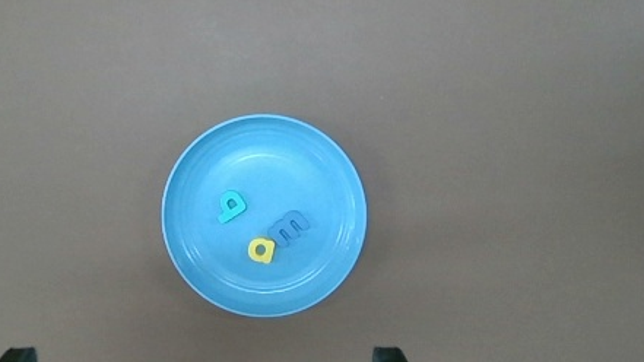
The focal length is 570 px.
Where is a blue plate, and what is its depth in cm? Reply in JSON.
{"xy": [285, 168], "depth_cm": 56.3}
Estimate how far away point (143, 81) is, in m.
0.570
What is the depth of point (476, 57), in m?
0.557
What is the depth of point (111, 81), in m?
0.571
